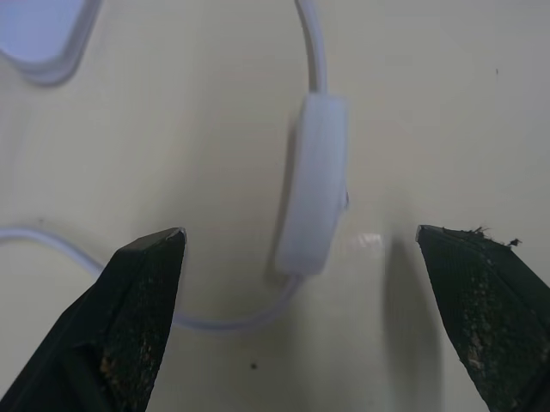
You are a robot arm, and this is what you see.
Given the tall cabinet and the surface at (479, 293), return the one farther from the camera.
This photo doesn't show any tall cabinet.
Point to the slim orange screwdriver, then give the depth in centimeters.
There isn't a slim orange screwdriver in this view.
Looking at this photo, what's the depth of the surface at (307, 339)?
Around 11.3 centimeters
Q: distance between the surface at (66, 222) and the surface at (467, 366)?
Around 13.9 centimeters
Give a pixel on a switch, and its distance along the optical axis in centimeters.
(311, 184), 10.7 centimeters
